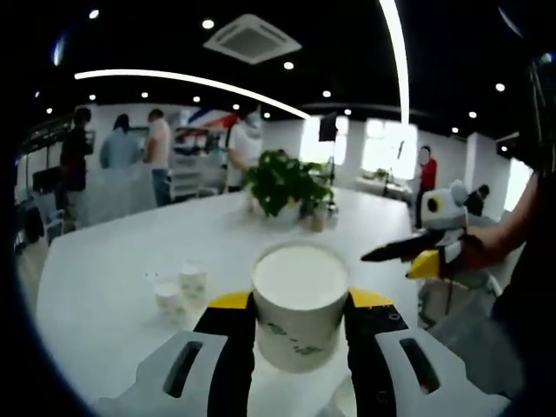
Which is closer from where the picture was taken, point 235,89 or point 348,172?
point 235,89

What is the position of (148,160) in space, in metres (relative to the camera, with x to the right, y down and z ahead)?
(-1.754, -0.625, 1.615)

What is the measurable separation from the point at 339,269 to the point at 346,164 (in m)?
5.68

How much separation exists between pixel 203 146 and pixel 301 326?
215.43 inches

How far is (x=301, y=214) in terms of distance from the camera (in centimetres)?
86.6

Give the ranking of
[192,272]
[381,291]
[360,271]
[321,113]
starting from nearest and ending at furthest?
[192,272] < [381,291] < [360,271] < [321,113]

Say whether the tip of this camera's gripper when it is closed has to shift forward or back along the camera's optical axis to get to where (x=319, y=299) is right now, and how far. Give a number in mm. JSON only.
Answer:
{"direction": "back", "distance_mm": 46}

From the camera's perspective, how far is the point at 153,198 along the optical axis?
2.755 ft

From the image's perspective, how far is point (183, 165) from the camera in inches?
80.33

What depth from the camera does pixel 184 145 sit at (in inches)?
163.25

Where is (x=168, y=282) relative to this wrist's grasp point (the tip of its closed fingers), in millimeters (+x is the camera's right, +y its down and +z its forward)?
(-228, 76, 135)

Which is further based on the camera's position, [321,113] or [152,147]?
[321,113]

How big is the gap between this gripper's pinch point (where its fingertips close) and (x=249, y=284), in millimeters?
338

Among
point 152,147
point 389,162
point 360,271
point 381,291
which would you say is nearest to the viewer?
point 381,291

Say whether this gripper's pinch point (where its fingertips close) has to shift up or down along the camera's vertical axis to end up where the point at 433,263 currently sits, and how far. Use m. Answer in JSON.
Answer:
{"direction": "down", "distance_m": 0.021}

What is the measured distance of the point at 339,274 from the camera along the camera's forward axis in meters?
0.09

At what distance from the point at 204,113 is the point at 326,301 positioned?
5887 mm

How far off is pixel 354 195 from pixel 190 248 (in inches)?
59.02

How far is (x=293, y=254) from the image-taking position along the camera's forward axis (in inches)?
4.08

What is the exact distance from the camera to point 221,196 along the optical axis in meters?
1.19

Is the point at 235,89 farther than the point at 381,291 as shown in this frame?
Yes

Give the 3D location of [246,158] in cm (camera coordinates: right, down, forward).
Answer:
(-41.6, -46.0, 148.5)

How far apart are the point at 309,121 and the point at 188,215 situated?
5601mm

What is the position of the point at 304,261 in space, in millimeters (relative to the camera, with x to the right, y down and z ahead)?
(5, 27, 100)

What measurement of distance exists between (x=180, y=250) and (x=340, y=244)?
0.57 m

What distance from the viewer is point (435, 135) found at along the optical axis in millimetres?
3675

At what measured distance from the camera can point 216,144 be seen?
14.396 ft
